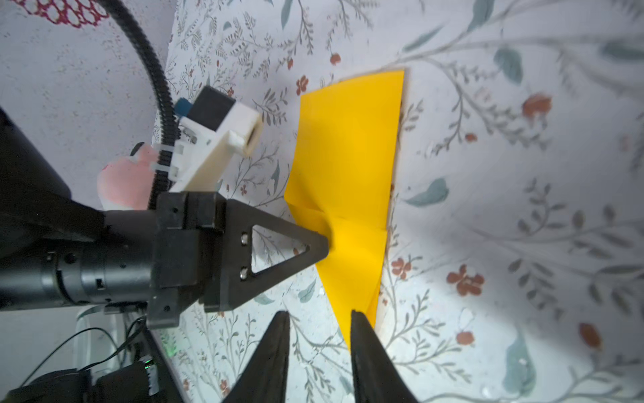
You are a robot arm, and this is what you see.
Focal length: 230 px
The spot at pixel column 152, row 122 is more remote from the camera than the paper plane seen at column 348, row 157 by 12.8 inches.
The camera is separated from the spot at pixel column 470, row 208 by 5.1 inches.
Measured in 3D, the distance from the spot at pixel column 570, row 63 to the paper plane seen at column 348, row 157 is 4.9 inches.
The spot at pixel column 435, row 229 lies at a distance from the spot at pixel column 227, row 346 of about 9.8 inches.
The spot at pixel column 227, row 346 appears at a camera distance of 9.9 inches.
